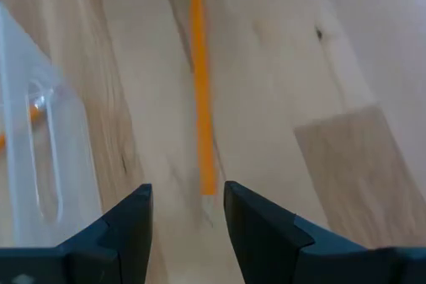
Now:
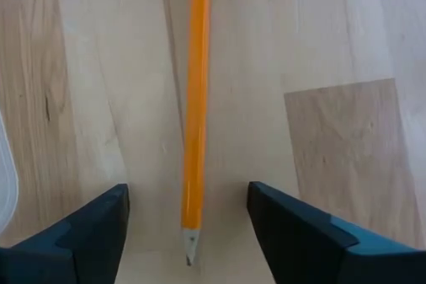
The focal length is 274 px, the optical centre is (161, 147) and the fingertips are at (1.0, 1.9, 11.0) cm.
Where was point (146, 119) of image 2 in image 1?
[193, 165]
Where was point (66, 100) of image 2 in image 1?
[136, 157]
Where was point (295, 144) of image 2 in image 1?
[310, 169]
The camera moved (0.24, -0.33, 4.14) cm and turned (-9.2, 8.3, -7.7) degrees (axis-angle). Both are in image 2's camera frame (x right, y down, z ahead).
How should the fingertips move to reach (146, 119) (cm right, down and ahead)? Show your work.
In image 1: (193, 165)
Lens distortion: small
Without the rotation = (193, 165) rotated by (9.2, -8.3, 7.7) degrees = (153, 122)
Parallax in x = 153 - 146 = 7 px, too small to triangulate
Depth by eye ≈ 10.4 cm
Right of the camera = (x - centre x) × depth / focal length = (146 - 161) × 10.4 / 274 = -0.6 cm
Down from the camera = (y - centre y) × depth / focal length = (119 - 147) × 10.4 / 274 = -1.1 cm
Offset = (right, down, depth) - fingertips = (-0.6, -1.1, 10.4) - (1.0, 1.9, 11.0) = (-1.6, -3.0, -0.6) cm
Between the fingers? no
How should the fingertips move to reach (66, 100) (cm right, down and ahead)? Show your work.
In image 1: (136, 157)
Lens distortion: small
Without the rotation = (136, 157) rotated by (9.2, -8.3, 7.7) degrees = (97, 106)
Parallax in x = 97 - 66 = 31 px
Pixels from centre = 97 - 161 = -64 px
Depth = (focal length × move right - pixels from centre × move ahead) / parallax = (274 × 0.24 - (-64) × 4.14) / 31 = (65.76 - (-264.96)) / 31 = 330.72 / 31 = 10.7 cm
Right of the camera = (x - centre x) × depth / focal length = (66 - 161) × 10.7 / 274 = -3.7 cm
Down from the camera = (y - centre y) × depth / focal length = (100 - 147) × 10.7 / 274 = -1.8 cm
Offset = (right, down, depth) - fingertips = (-3.7, -1.8, 10.7) - (1.0, 1.9, 11.0) = (-4.7, -3.7, -0.3) cm
Between the fingers? no
